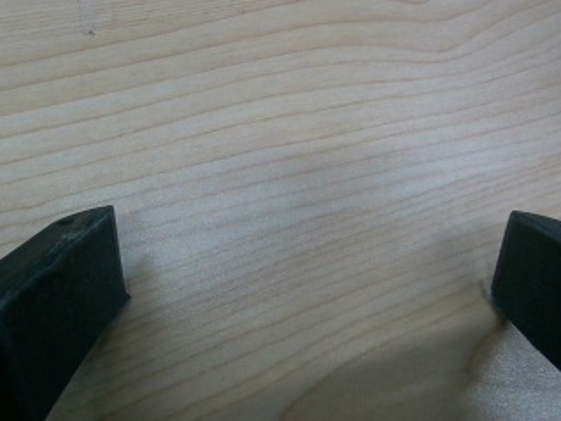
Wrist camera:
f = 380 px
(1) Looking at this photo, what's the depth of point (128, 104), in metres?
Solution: 0.117m
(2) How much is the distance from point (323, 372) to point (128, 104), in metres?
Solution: 0.095m
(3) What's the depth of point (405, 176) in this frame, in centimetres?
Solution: 10.9cm
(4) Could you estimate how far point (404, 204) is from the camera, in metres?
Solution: 0.105m
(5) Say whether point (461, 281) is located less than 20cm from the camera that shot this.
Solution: yep
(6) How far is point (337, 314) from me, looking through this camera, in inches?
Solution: 3.6in
